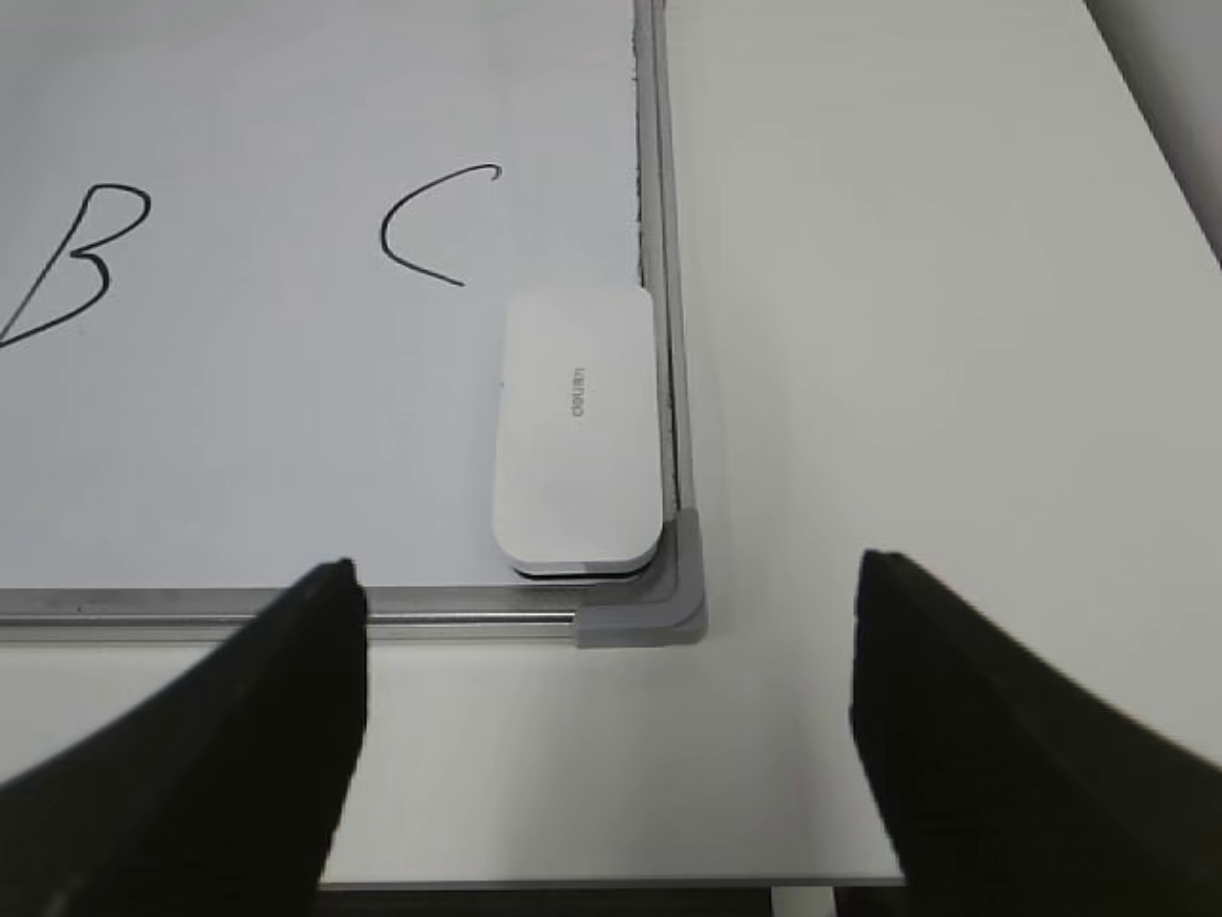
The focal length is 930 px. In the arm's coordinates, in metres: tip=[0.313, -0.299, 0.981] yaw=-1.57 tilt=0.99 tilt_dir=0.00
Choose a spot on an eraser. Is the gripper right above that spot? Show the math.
Eraser: pixel (575, 430)
Going straight down, the gripper lands at: (591, 855)
Error right in the image ≈ -0.006 m
Error up in the image ≈ 0.139 m
Image right, in the arm's axes = (cos(yaw), sin(yaw)) = (cos(-1.57), sin(-1.57)) = (0.001, -1.000)
Image up, in the arm's axes = (-sin(yaw), cos(yaw)) = (1.000, 0.001)
Move = error right · image right + error up · image up = -0.006 · (0.001, -1.000) + 0.139 · (1.000, 0.001) = (0.139, 0.006) m
New position = tip + move = (0.313, -0.299) + (0.139, 0.006) = (0.452, -0.293) m
Distance to move = √(0.139² + 0.006²) = 0.139 m
Lined up (within 0.02 m)? 0.139 ≥ 0.02, so no
